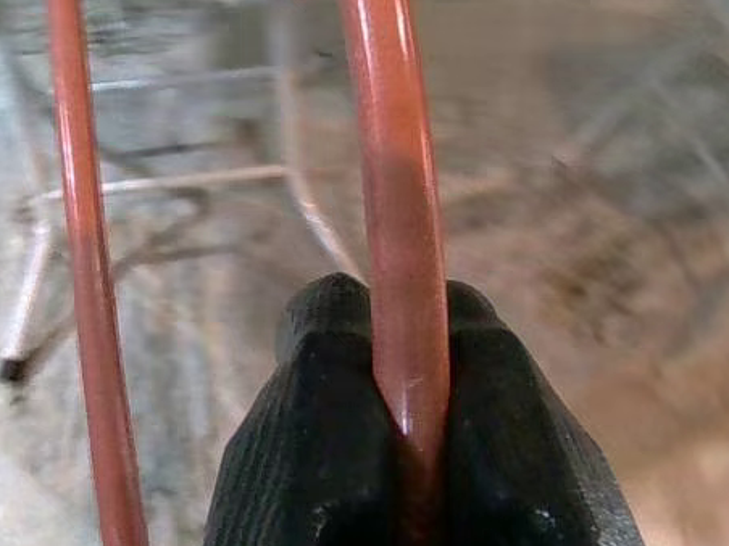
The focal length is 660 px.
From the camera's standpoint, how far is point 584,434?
2.46 inches

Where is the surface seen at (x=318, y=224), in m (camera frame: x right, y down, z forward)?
(-0.062, -0.064, 0.862)

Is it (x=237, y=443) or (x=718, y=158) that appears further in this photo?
(x=718, y=158)

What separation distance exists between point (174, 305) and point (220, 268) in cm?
8.2

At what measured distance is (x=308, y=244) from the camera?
0.943 meters

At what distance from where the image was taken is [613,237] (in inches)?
38.90

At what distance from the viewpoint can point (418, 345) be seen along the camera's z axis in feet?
0.215

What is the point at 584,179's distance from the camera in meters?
1.047

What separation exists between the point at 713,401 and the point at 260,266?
0.631m

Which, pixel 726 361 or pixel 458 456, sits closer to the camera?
pixel 458 456

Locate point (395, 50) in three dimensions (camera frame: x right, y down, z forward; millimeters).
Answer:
(3, -23, 69)

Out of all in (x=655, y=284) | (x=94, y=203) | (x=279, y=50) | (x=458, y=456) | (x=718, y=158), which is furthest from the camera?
(x=718, y=158)

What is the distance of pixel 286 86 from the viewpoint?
0.813m

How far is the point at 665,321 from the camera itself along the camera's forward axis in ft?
3.024

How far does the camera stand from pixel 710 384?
883 mm

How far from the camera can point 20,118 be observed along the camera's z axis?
1.044 meters

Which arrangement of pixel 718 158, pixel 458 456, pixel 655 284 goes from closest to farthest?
pixel 458 456 → pixel 655 284 → pixel 718 158

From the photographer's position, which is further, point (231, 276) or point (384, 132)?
point (231, 276)

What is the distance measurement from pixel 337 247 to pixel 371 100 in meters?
0.799

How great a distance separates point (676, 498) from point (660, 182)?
19.61 inches

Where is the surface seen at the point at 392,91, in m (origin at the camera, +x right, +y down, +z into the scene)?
(0.003, -0.019, 0.068)

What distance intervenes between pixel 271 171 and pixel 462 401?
933 millimetres

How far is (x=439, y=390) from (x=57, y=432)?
2.723 ft
